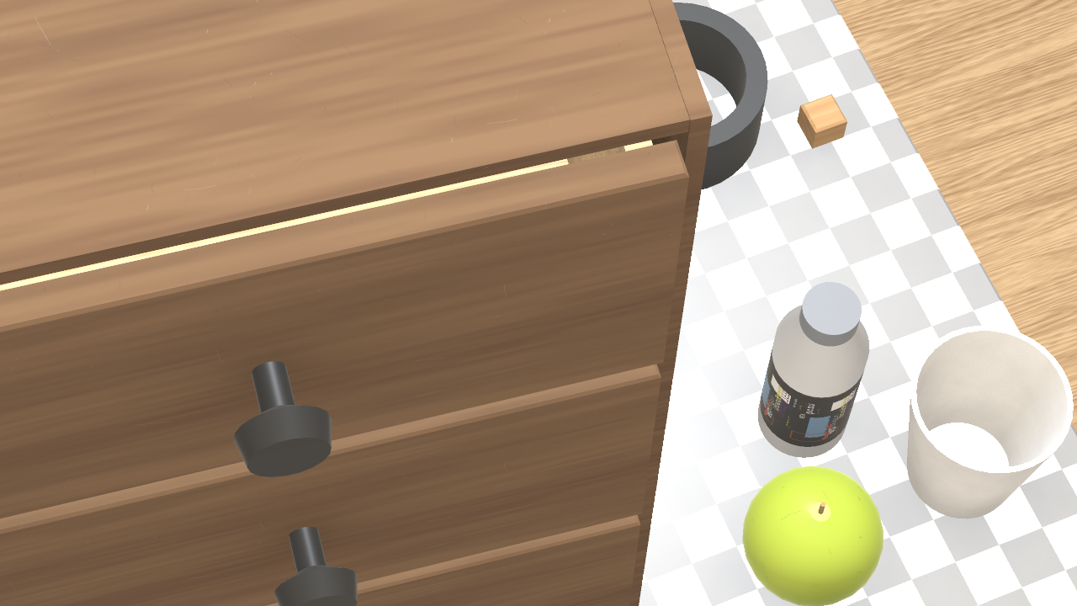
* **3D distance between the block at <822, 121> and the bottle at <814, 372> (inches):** 8.5
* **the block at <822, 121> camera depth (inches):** 52.7
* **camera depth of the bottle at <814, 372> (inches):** 46.4
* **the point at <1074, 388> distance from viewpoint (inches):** 88.0
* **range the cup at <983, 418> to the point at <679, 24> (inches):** 26.7
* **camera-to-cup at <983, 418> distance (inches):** 49.7
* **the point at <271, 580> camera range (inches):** 31.3
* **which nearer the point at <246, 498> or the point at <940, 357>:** point at <246, 498>
